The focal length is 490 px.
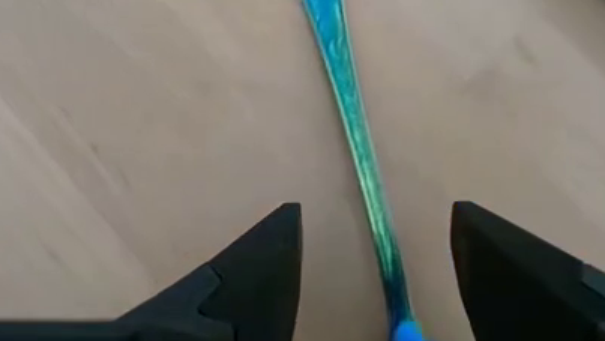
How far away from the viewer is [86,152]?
0.114 metres

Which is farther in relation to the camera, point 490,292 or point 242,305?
point 490,292

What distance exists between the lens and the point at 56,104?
116mm

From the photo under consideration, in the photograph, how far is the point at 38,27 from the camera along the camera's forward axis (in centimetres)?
12.0

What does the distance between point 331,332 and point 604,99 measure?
0.093 metres

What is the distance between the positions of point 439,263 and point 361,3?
6.9 centimetres

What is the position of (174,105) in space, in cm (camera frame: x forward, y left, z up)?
(11.8, 3.0, 1.6)

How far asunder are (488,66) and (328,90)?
4.4 cm

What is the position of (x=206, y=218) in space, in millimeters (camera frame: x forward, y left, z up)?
(112, 22, -11)

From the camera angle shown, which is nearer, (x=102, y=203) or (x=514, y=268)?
(x=514, y=268)

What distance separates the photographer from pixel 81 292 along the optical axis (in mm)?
107

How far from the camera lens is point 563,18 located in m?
0.130

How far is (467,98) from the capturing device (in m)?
0.123

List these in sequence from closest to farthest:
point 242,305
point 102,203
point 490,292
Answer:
point 242,305 < point 490,292 < point 102,203

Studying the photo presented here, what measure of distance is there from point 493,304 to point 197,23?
9.3 cm

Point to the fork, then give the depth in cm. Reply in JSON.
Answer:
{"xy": [349, 104], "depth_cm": 11.9}

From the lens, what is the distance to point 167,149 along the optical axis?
0.378 feet

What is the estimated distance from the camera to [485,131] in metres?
0.121
